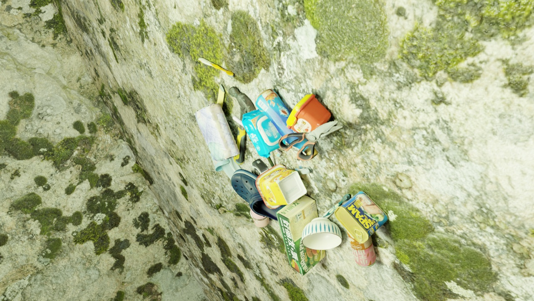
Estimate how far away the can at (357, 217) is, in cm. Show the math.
Opposite edges: (345, 202), (375, 232)
Actual span parallel to the image plane: about 10.2 cm
Apparent span = sqrt((375 - 345)^2 + (232 - 202)^2) = 42 px
Focal length: about 380 px
Depth = focal length * actual span / apparent span = 380 * 10.2 / 42 = 92.3 cm
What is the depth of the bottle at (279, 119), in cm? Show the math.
Opposite edges: (259, 95), (309, 159)
Actual span parallel to the image plane: about 21.7 cm
Apparent span = sqrt((309 - 259)^2 + (159 - 95)^2) = 81 px
Depth = focal length * actual span / apparent span = 380 * 21.7 / 81 = 101.8 cm
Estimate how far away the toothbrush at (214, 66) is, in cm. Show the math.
Opposite edges: (198, 58), (234, 75)
Actual span parallel to the image plane: about 12.6 cm
Apparent span = sqrt((234 - 198)^2 + (75 - 58)^2) = 40 px
Depth = focal length * actual span / apparent span = 380 * 12.6 / 40 = 119.7 cm
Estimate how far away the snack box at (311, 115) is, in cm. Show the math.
Opposite edges: (287, 127), (318, 100)
Actual span parallel to the image plane: about 9.9 cm
Apparent span = sqrt((318 - 287)^2 + (127 - 100)^2) = 41 px
Depth = focal length * actual span / apparent span = 380 * 9.9 / 41 = 91.8 cm
